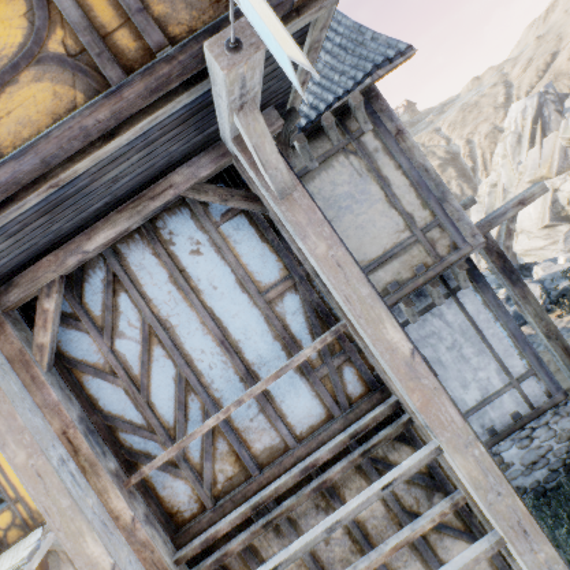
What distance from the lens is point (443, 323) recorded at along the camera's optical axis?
25.0ft

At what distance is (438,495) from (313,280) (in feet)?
7.92

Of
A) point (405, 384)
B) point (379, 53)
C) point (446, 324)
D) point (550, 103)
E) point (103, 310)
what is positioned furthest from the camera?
point (550, 103)

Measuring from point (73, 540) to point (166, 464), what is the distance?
109 centimetres

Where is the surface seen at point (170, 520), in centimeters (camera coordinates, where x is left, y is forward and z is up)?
(112, 442, -222)

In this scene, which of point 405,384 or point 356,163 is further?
point 356,163

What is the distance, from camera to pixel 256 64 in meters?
2.24

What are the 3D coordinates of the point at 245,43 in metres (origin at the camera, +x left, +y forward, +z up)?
(0.20, 2.09, 1.23)

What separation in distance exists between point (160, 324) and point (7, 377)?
1349 millimetres

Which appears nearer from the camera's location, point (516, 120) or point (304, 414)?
point (304, 414)

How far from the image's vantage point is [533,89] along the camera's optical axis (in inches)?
2021

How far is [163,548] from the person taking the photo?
413 cm

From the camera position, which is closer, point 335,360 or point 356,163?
point 335,360

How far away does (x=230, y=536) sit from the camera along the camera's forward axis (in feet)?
14.6

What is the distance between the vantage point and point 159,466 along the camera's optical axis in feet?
14.3

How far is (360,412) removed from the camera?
14.7ft

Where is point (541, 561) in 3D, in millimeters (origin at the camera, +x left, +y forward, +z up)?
(-1924, 3731, -2055)

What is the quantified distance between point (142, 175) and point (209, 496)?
10.1 feet

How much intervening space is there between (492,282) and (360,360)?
13.3 m

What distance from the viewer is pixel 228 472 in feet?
14.6

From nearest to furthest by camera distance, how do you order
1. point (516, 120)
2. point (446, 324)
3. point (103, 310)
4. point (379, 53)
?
point (103, 310), point (379, 53), point (446, 324), point (516, 120)

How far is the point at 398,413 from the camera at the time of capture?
14.9 ft

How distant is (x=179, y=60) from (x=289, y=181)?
4.08ft
